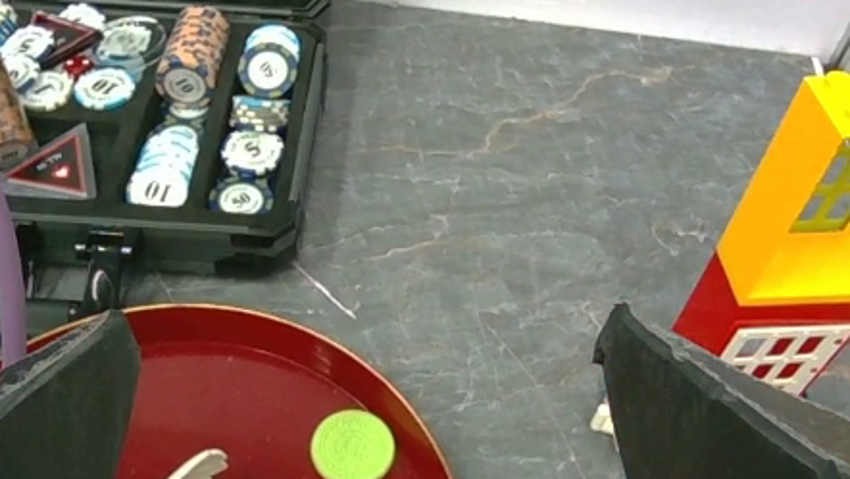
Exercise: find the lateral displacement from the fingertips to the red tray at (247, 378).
72 millimeters to the left.
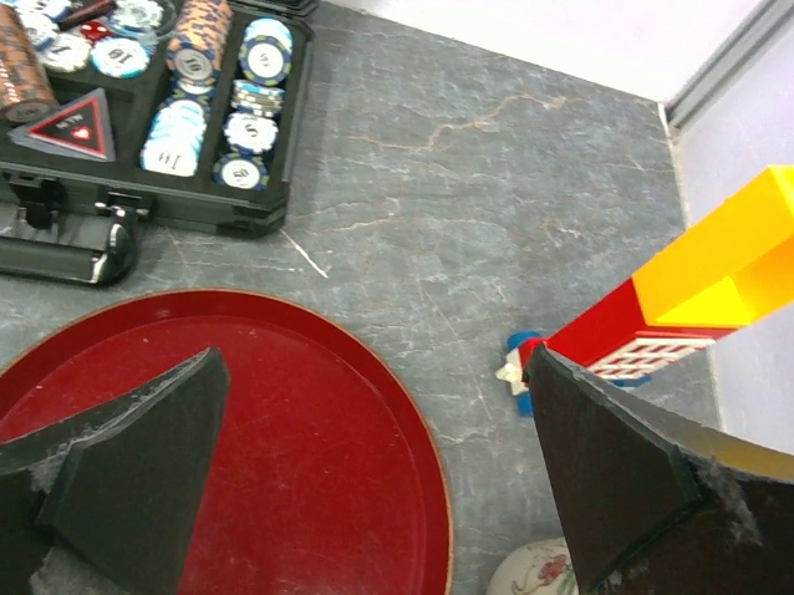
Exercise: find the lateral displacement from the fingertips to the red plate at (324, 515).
35 millimeters to the left.
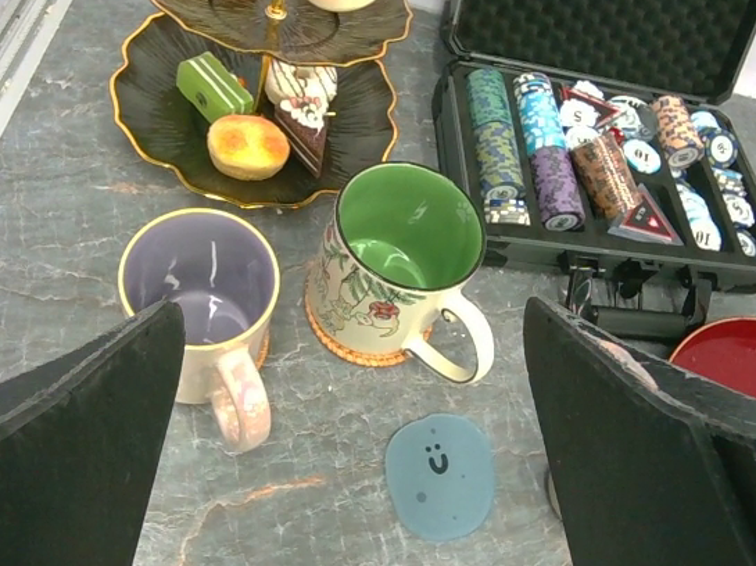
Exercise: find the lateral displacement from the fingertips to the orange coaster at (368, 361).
10 millimeters to the right.
